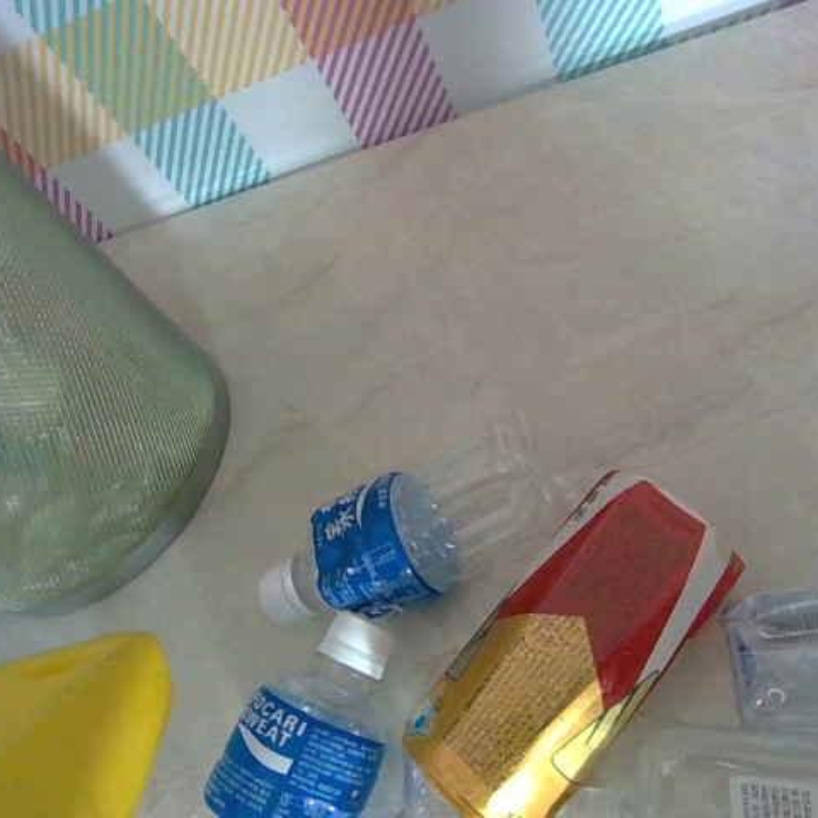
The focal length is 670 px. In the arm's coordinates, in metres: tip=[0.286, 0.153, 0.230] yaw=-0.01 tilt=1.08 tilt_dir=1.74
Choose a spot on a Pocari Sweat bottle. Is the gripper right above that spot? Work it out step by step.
Pocari Sweat bottle: pixel (302, 757)
Spot straight below the gripper: (657, 777)
Gap right in the image ≈ -0.135 m
Gap up in the image ≈ 0.011 m
Image right, in the arm's axes = (cos(yaw), sin(yaw)) = (cos(-0.01), sin(-0.01)) = (1.000, -0.010)
Image up, in the arm's axes = (-sin(yaw), cos(yaw)) = (0.010, 1.000)
Move = gap right × image right + gap up × image up = -0.135 × (1.000, -0.010) + 0.011 × (0.010, 1.000) = (-0.135, 0.012) m
Target = tip + move = (0.286, 0.153) + (-0.135, 0.012) = (0.151, 0.165) m
Distance to move = √((-0.135)² + 0.012²) = 0.136 m
Lined up (within 0.02 m)? 0.136 ≥ 0.02, so no
